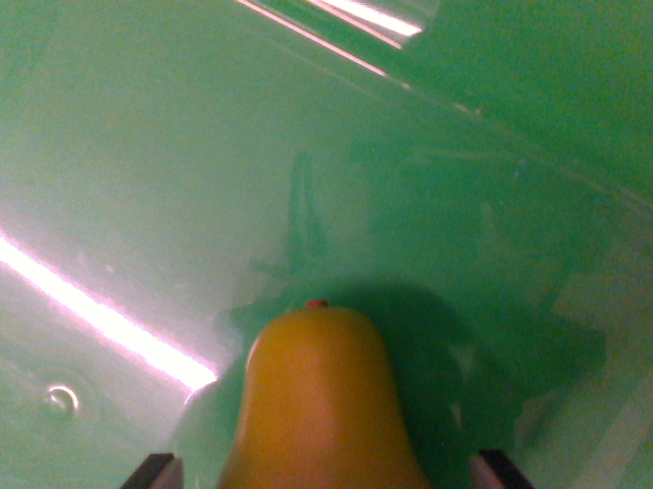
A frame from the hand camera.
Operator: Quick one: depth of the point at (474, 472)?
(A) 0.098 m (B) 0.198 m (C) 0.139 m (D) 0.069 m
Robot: C
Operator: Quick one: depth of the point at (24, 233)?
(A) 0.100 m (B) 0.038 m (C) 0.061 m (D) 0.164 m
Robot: D
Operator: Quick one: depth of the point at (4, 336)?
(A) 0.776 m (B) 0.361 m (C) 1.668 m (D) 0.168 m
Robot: D
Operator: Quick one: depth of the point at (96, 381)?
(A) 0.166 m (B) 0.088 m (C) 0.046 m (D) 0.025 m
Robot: A
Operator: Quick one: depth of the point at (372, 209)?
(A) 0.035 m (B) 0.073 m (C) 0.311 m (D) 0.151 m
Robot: D
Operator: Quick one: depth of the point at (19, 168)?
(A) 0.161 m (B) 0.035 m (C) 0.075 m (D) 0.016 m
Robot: A
